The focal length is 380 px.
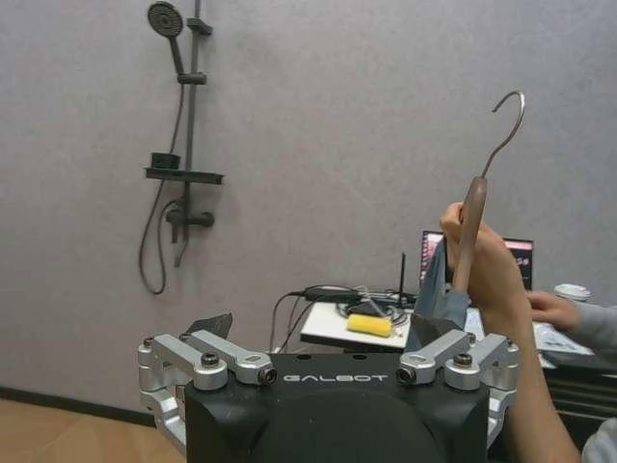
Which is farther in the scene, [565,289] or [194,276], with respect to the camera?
[194,276]

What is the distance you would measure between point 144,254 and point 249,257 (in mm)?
457

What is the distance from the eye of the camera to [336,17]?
1.351 meters

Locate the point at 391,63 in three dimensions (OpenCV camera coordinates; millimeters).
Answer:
(309, -611, 1337)

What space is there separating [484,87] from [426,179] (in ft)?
1.203

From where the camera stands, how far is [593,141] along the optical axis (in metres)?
1.260

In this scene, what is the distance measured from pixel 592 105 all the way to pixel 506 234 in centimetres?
50.1

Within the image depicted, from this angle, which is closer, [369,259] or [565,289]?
[565,289]

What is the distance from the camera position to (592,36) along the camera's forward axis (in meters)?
1.228

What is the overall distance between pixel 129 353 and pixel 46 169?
0.872 metres

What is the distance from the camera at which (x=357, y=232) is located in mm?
1422

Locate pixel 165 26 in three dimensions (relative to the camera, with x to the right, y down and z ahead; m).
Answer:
(-0.473, -0.705, 1.266)

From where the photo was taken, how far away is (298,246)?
1.464 metres

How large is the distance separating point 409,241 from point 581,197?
1.949 feet

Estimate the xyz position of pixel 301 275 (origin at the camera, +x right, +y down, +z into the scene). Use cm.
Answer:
(-1.4, 15.8, 147.4)

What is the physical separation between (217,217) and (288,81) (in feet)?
1.931

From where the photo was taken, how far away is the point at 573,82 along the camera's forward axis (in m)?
1.250

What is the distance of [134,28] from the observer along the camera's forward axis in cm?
147.9

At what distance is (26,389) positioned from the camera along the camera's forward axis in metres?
1.747

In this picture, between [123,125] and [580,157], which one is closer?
[580,157]

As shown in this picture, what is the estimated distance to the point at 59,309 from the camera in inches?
65.77
